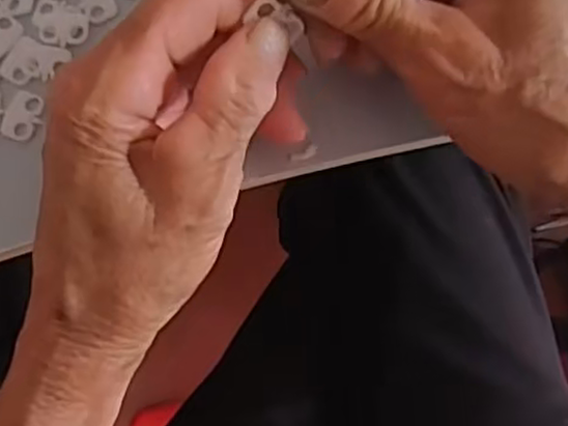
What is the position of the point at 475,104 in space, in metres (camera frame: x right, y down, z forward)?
(0.052, -0.030, 0.208)

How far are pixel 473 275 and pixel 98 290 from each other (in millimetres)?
267

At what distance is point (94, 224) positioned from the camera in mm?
198

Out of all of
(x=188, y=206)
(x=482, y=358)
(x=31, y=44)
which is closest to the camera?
(x=188, y=206)

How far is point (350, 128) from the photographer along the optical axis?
10.32 inches

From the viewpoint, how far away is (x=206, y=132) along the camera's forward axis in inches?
7.83

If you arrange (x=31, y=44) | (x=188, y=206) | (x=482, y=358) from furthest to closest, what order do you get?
1. (x=482, y=358)
2. (x=31, y=44)
3. (x=188, y=206)

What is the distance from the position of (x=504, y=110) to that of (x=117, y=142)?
0.106m

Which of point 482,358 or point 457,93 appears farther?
point 482,358

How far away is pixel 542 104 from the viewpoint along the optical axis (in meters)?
0.203

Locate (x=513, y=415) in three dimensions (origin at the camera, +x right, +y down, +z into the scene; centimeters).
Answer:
(11.5, 10.2, 39.0)

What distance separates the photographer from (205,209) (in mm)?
198

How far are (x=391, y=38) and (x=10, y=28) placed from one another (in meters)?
0.143

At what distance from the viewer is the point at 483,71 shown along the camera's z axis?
0.670ft

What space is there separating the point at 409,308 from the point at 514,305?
6.2 centimetres

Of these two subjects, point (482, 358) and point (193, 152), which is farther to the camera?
point (482, 358)

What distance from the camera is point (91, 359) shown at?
0.212 metres

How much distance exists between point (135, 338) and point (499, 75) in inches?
4.97

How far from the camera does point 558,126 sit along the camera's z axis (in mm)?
205

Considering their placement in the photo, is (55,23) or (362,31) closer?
(362,31)

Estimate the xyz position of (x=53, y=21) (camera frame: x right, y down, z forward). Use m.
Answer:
(-0.085, -0.071, 0.263)

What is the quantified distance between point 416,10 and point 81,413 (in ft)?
0.511

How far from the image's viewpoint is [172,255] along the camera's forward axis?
0.201 m
